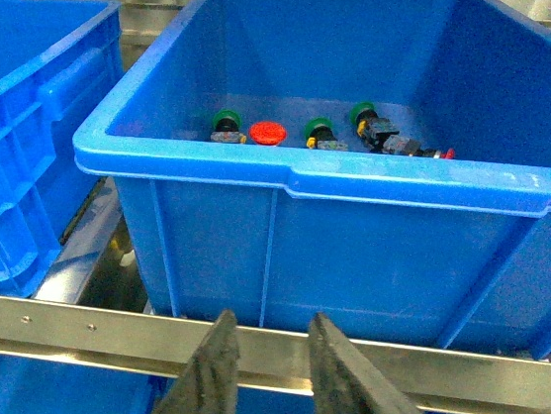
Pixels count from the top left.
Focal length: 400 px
### Which direction, left or right, would a camera pan that heads toward the blue box at column 417, row 251?
right

### Would the part of the blue box at column 417, row 251 be in the half of this photo touching the neighbouring image if the neighbour went on the right?
yes

